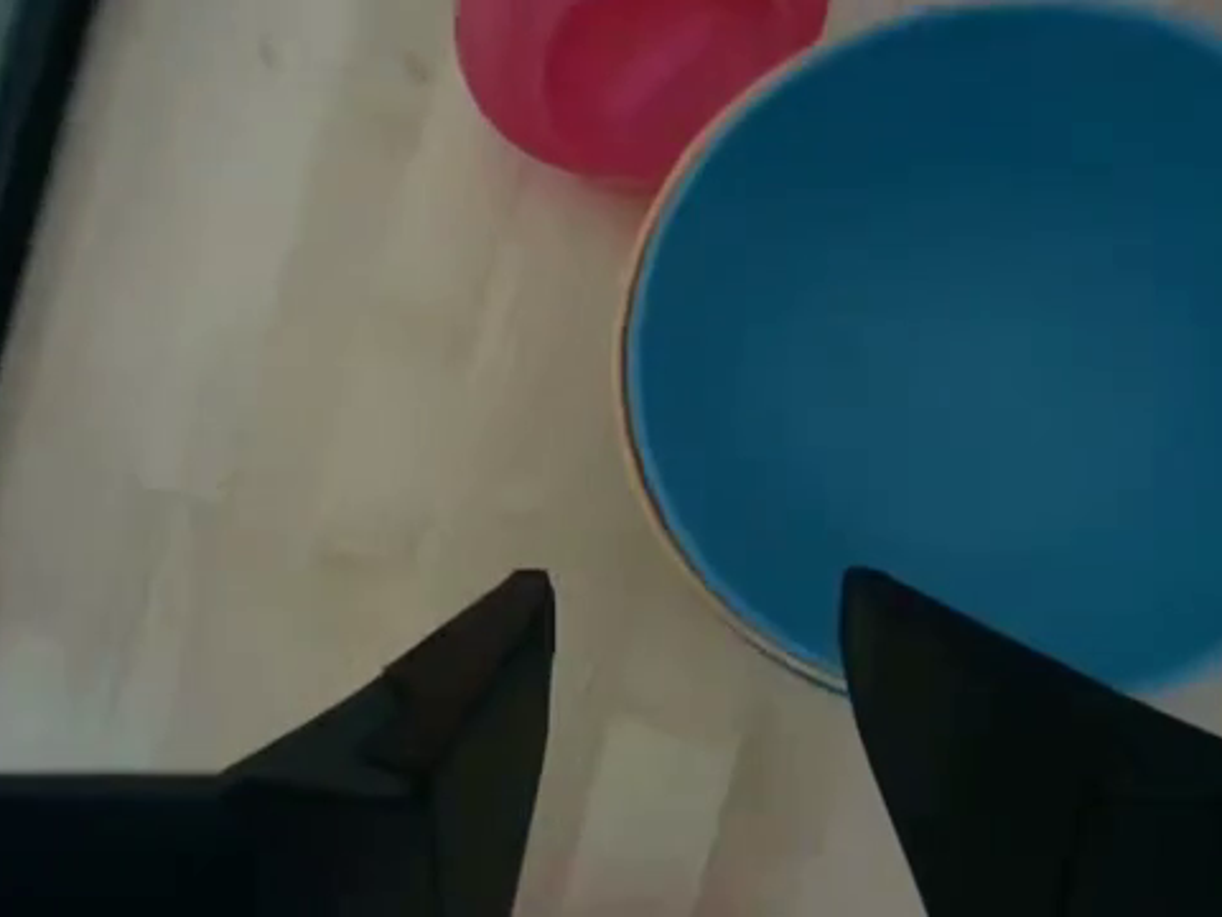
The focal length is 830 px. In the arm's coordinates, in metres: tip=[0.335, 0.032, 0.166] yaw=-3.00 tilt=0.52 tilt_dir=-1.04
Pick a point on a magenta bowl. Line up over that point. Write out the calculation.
Magenta bowl: at (625, 75)
Going straight down, the gripper lands at: (750, 595)
Offset right in the picture ≈ -0.044 m
Offset up in the picture ≈ 0.177 m
Picture right, in the arm's axes = (cos(yaw), sin(yaw)) = (cos(-3.00), sin(-3.00)) = (-0.990, -0.141)
Picture up, in the arm's axes = (-sin(yaw), cos(yaw)) = (0.141, -0.990)
Move = offset right × picture right + offset up × picture up = -0.044 × (-0.990, -0.141) + 0.177 × (0.141, -0.990) = (0.069, -0.169) m
Goal = tip + move = (0.335, 0.032) + (0.069, -0.169) = (0.404, -0.137) m
Distance to move = √(0.069² + (-0.169)²) = 0.183 m
Lined up before the move (within 0.02 m)? 0.183 ≥ 0.02, so no
